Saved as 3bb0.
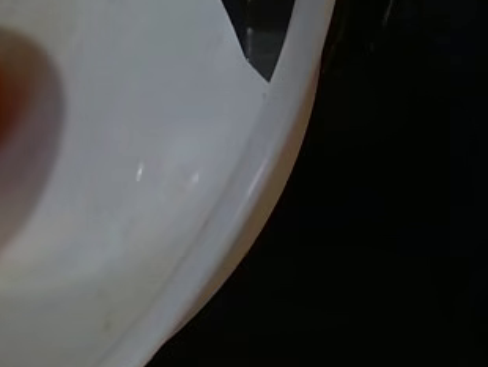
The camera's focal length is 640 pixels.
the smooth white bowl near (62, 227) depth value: 14.4 centimeters.
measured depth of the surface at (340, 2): 7.6 centimeters.
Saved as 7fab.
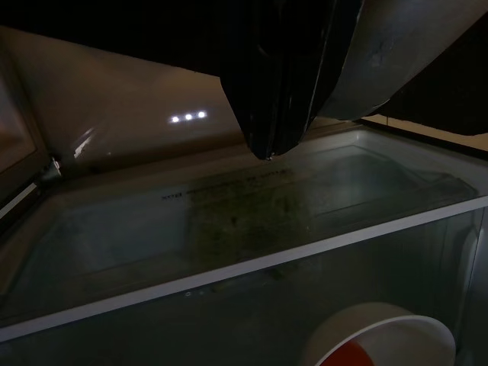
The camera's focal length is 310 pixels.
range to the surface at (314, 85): 7.2 centimeters.
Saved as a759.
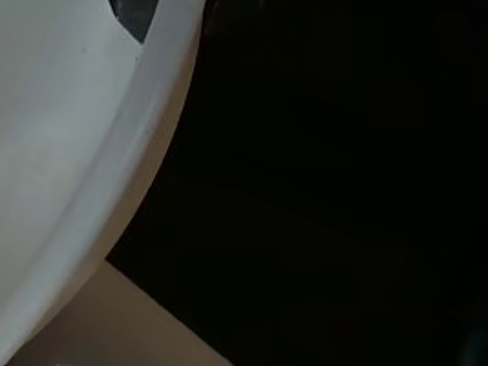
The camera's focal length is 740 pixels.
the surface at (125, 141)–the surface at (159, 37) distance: 1.0 centimeters.
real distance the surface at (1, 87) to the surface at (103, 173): 5.6 centimeters.
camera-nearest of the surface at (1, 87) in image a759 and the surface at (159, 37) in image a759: The surface at (159, 37) in image a759.
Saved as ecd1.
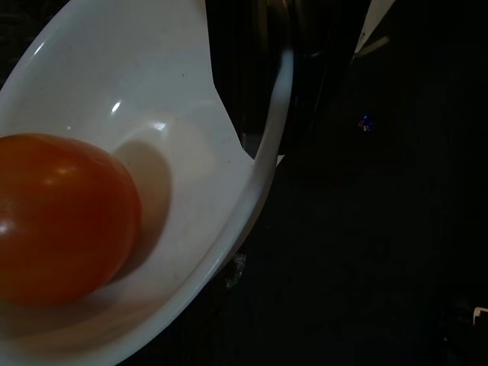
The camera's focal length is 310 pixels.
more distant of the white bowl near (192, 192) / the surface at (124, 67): The surface at (124, 67).
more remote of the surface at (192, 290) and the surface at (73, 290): The surface at (73, 290).
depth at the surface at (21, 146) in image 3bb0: 14.7 centimeters.
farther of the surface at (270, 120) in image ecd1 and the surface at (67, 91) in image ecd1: The surface at (67, 91) in image ecd1.
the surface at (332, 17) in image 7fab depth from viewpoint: 6.0 centimeters.
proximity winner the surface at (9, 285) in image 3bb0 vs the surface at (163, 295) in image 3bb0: The surface at (163, 295) in image 3bb0.
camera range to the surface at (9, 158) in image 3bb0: 14.9 centimeters.
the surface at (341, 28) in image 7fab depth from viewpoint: 6.2 centimeters.
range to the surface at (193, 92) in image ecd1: 14.7 centimeters.
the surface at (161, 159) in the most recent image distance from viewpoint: 15.0 centimeters.
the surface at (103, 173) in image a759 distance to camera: 6.9 centimeters.
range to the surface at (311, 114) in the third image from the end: 8.1 centimeters.
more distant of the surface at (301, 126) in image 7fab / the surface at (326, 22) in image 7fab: The surface at (301, 126) in image 7fab.
